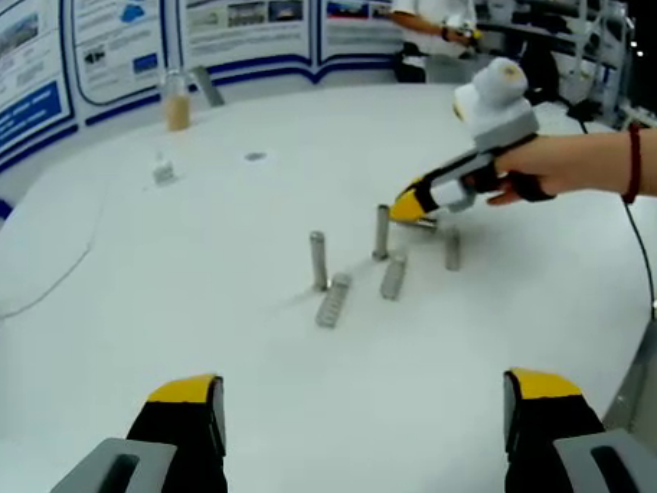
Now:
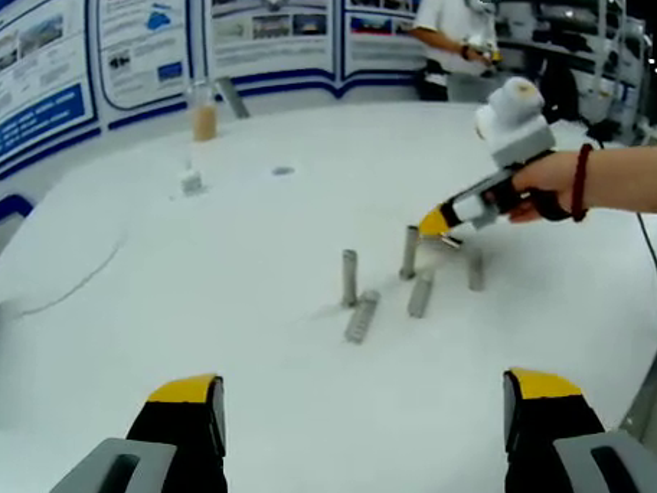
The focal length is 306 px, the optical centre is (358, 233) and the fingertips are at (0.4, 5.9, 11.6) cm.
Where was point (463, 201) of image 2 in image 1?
[441, 185]
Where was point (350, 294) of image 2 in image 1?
[321, 278]
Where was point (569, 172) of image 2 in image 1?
[555, 157]
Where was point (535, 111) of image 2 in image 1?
[520, 94]
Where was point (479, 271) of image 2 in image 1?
[456, 251]
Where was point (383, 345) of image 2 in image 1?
[357, 329]
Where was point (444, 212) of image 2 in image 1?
[419, 196]
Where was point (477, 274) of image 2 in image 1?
[454, 254]
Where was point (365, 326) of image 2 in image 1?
[337, 310]
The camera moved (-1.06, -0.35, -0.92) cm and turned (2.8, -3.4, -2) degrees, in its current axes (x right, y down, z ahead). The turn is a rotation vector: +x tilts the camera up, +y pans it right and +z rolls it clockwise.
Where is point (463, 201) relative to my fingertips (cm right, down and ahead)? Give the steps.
Same point in image 1: (441, 185)
Lens distortion: small
With the camera's turn undone = (441, 185) rotated by (-2.8, 3.4, 2) degrees = (462, 203)
Parallax in y = 203 - 201 = 2 px, too small to triangulate
Estimated depth ≈ 28.5 cm
Right of the camera ≈ 10.3 cm
Down from the camera ≈ -3.2 cm
From the fingertips = (right, down, depth) - fingertips = (10.3, -3.2, 28.5) - (0.4, 5.9, 11.6) = (9.9, -9.1, 16.9) cm
Is that point where the fingertips would close? no
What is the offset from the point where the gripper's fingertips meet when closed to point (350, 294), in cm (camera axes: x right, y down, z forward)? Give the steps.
Same point in image 1: (321, 278)
Lens distortion: small
With the camera's turn undone = (321, 278) rotated by (-2.8, 3.4, 2) degrees = (337, 292)
Parallax in x = 337 - 350 = -13 px
Pixels from centre = 337 - 358 = -21 px
Depth = (focal length · move right - pixels from centre · move ahead) / parallax = (306 · (-1.06) - (-21) · (-0.92)) / (-13) = (-324.36 - 19.32) / (-13) = -343.68 / (-13) = 26.4 cm
Right of the camera = (x - centre x) · depth / focal length = (350 - 358) · 26.4 / 306 = -0.7 cm
Down from the camera = (y - centre y) · depth / focal length = (294 - 233) · 26.4 / 306 = 5.3 cm
From the fingertips = (right, down, depth) - fingertips = (-0.7, 5.3, 26.4) - (0.4, 5.9, 11.6) = (-1.1, -0.6, 14.8) cm
Is that point where the fingertips would close? no
